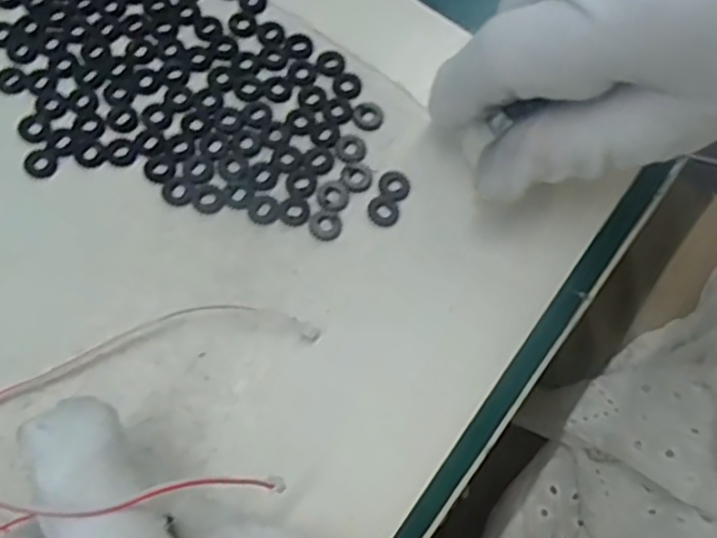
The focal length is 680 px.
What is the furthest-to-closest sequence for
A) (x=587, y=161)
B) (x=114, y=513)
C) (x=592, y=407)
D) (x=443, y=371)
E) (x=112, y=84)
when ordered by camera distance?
1. (x=592, y=407)
2. (x=112, y=84)
3. (x=443, y=371)
4. (x=587, y=161)
5. (x=114, y=513)

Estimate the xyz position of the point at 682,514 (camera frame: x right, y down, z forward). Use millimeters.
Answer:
(148, 112, 311)

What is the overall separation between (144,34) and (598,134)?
6.34 inches

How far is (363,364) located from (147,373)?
0.065 m

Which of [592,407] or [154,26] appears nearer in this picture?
[154,26]

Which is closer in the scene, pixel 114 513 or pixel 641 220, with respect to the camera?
pixel 114 513

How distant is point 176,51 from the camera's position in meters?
0.244

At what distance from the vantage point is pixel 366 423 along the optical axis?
0.204m

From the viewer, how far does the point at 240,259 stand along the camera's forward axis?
0.720 ft

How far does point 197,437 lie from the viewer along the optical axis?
20.0 centimetres

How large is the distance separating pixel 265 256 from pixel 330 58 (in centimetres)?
7.8

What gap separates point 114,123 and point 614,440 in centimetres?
25.6

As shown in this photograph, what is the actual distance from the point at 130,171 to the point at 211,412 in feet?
0.280

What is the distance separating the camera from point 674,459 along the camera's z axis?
31.6 cm

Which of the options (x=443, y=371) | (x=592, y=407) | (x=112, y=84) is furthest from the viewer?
(x=592, y=407)

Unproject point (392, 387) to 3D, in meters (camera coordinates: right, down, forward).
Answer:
(0.010, 0.036, 0.210)

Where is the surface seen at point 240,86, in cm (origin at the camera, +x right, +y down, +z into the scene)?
(-4.2, -6.4, 24.1)

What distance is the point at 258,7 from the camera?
25.3 cm

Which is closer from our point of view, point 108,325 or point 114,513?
point 114,513

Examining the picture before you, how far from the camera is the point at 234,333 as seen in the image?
0.690 ft

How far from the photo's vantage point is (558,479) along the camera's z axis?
35.1 cm

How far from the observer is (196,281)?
0.710 feet

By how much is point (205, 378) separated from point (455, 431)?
7.7cm
